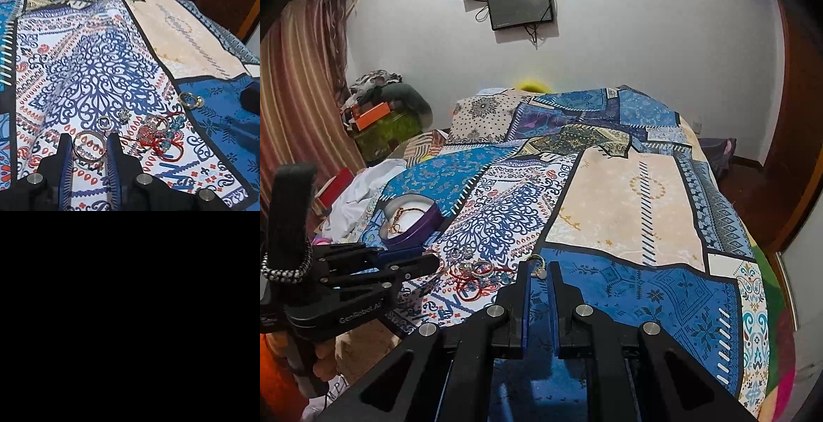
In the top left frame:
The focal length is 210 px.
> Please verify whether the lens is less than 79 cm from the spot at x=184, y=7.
yep
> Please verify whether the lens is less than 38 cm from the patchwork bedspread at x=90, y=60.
yep
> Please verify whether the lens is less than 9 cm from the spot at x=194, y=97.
nope
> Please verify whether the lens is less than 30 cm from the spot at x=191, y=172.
yep
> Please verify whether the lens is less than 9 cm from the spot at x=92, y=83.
nope
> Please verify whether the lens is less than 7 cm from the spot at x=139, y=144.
nope
